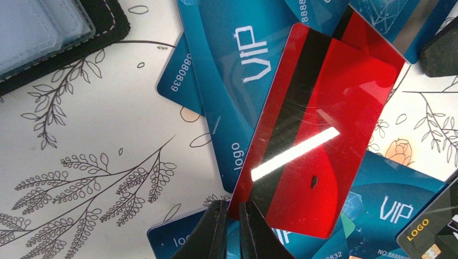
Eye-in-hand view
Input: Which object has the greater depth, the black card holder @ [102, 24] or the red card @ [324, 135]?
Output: The red card.
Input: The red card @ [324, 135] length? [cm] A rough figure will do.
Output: Around 9 centimetres long.
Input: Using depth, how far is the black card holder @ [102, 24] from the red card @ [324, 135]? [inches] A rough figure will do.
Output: Looks like 4 inches.
